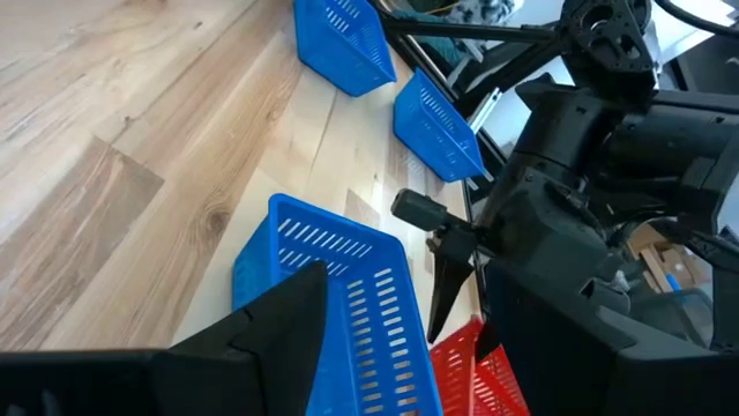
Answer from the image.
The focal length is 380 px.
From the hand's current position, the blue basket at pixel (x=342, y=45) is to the left.
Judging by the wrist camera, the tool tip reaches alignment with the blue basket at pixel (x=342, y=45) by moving up.
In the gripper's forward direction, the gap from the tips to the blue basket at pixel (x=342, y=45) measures 34.2 cm.
